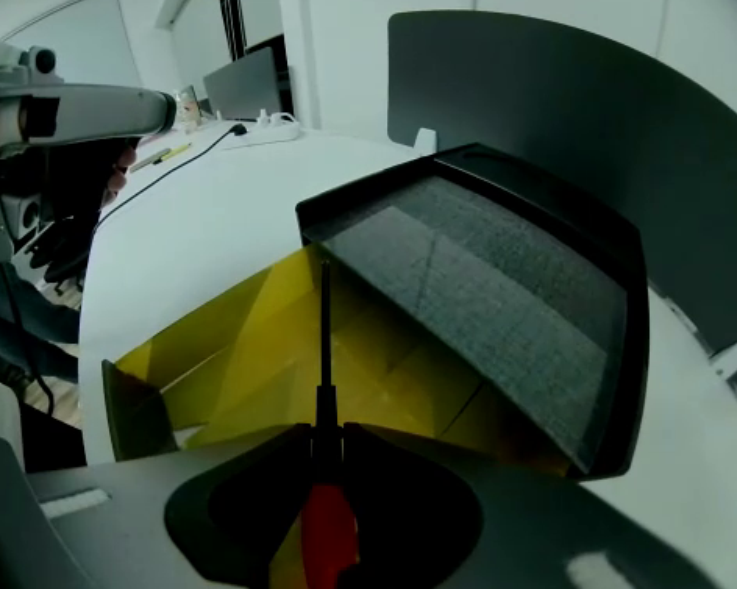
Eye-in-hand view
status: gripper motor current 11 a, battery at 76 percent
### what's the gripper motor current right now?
the gripper motor current is 11 a.

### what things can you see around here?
a white table, a black-framed bin, a red-handled tool, a power strip, a cable and a dark divider panel

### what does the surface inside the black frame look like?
grey and speckled

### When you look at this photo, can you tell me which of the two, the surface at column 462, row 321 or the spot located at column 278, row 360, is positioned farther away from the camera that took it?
spot located at column 278, row 360

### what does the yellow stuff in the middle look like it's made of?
it looks like see-through yellow plastic or film.

